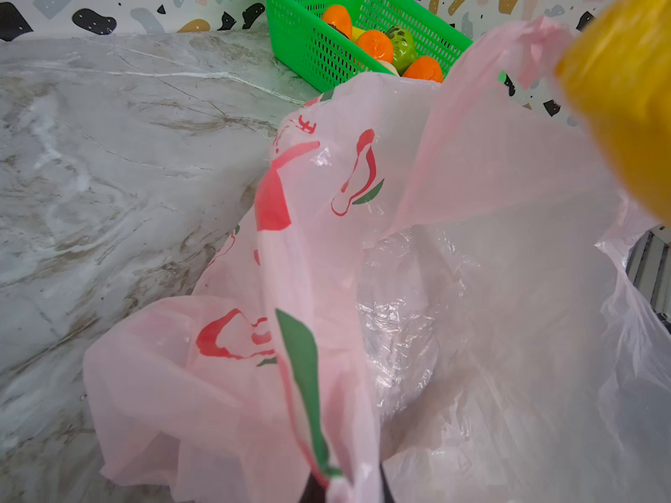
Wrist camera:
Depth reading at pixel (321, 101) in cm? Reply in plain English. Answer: Pixel (321, 101) sits about 16.7 centimetres away.
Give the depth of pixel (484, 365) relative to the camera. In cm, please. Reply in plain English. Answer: It's about 25.0 centimetres away.
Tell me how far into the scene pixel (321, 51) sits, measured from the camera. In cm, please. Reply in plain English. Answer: Maybe 40.2 centimetres.
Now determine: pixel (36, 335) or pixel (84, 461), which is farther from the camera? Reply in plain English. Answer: Pixel (36, 335) lies farther out.
